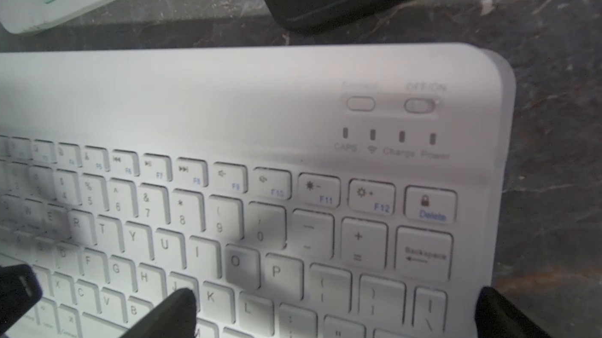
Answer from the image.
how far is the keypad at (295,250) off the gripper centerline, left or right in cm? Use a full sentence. For the fingers to line up with the keypad at (295,250), the hand should shift 1.5 centimetres left.
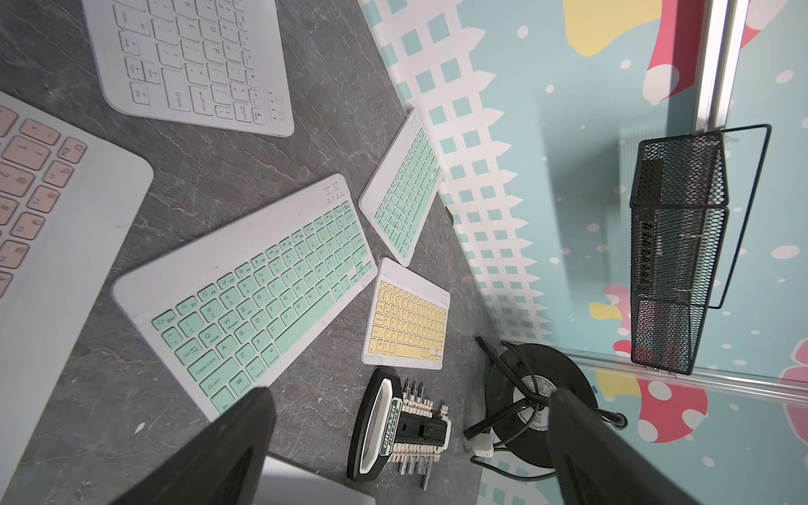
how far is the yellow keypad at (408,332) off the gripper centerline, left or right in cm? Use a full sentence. For the fingers to line up with the yellow keypad at (408,332), the hand should shift 0.2 centimetres right.
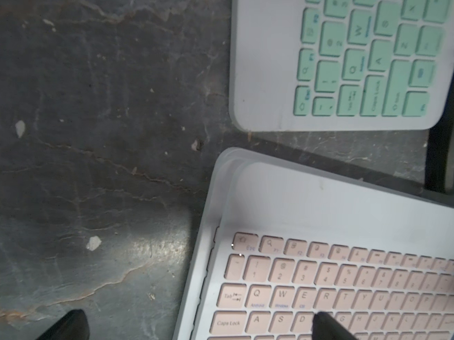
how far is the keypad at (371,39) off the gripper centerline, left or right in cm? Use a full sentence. For the fingers to line up with the keypad at (371,39), the hand should shift 9.8 centimetres right.
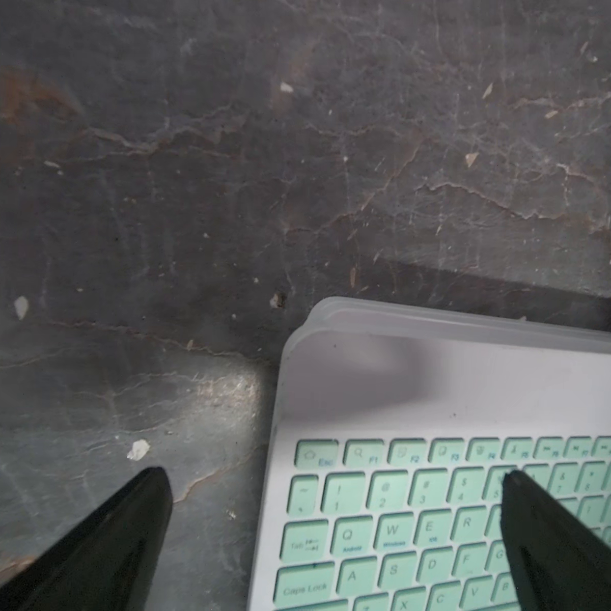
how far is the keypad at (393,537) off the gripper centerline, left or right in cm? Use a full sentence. For the fingers to line up with the keypad at (393,537), the hand should shift 2.4 centimetres right.
